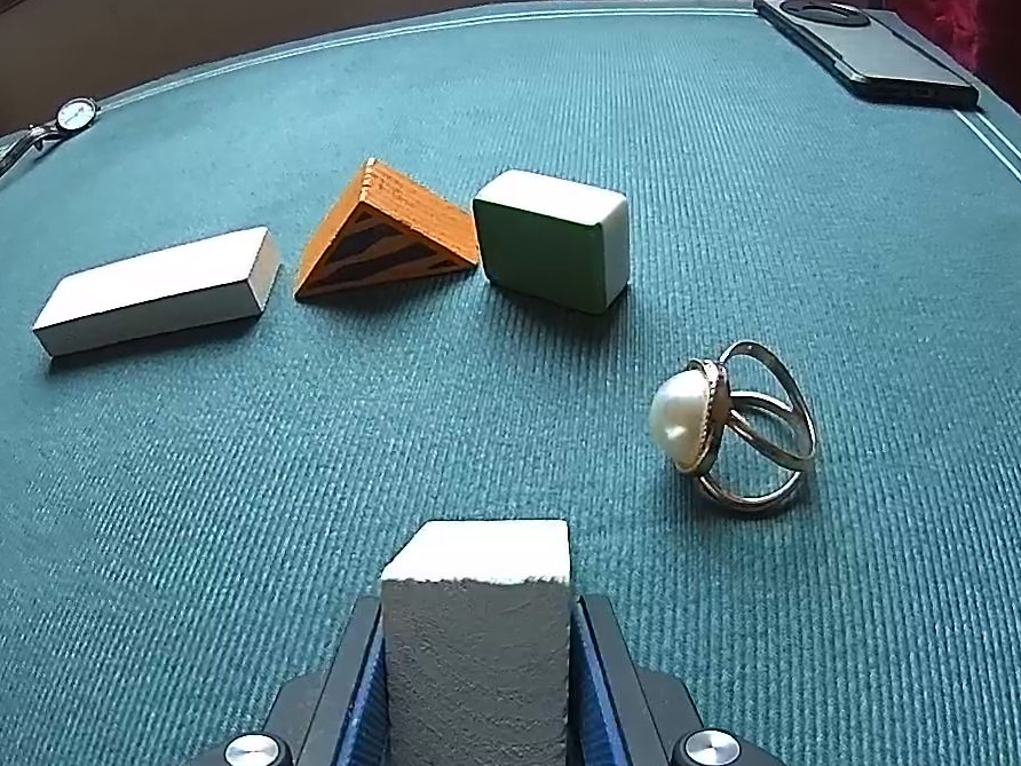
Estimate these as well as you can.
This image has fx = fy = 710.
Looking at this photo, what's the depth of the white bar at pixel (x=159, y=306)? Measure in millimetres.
209 millimetres.
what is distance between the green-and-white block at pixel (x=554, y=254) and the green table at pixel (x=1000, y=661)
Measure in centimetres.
14.7 centimetres.
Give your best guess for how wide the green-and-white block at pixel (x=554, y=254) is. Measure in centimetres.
4.4 centimetres.
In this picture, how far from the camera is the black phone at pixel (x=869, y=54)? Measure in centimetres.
29.6 centimetres.
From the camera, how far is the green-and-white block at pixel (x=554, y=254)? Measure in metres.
0.184 metres.
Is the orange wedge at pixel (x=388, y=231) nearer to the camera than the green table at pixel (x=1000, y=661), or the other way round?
The green table.
